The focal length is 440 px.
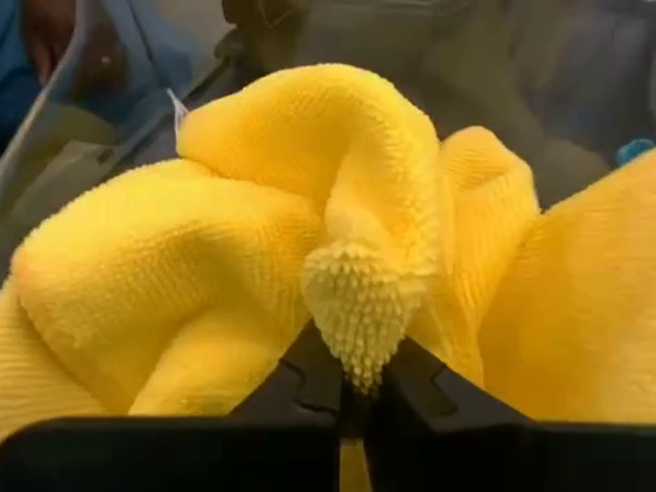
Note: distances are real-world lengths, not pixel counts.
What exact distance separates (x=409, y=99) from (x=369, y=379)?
0.20 m

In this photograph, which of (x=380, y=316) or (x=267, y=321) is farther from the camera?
(x=267, y=321)

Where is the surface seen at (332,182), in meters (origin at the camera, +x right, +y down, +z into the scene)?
(0.001, -0.015, 0.108)

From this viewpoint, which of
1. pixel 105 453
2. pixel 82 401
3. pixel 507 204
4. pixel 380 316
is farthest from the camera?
pixel 507 204

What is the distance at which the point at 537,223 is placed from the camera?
12.3cm

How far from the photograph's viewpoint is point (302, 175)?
0.11 metres

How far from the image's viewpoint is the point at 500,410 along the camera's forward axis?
61 mm

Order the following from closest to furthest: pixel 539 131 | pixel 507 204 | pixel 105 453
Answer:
pixel 105 453, pixel 507 204, pixel 539 131

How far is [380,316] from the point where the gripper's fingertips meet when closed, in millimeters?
31

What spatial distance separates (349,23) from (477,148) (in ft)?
0.61

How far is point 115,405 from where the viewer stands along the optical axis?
0.10 metres

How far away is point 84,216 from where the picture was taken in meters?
0.10

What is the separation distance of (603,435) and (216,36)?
0.29 meters

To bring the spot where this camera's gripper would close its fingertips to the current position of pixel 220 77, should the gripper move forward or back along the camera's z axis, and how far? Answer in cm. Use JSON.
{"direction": "forward", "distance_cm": 14.4}

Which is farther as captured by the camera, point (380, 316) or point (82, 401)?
point (82, 401)

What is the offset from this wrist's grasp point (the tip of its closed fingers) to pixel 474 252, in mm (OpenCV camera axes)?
(31, -18, 5)

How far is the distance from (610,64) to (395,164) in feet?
0.80

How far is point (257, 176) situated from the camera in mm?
114

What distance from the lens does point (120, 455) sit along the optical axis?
0.03 metres

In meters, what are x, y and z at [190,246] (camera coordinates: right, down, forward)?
(-0.031, 0.000, 0.097)

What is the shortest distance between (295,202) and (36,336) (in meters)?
0.07

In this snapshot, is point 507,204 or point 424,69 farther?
point 424,69

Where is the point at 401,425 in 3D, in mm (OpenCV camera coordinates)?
(11, 28, 69)

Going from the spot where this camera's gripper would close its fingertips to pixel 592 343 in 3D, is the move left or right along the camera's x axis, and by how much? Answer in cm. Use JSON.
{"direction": "right", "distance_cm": 5.0}

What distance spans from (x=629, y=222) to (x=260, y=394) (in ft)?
0.30

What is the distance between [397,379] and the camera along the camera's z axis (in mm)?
72

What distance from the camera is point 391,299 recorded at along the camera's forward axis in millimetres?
80
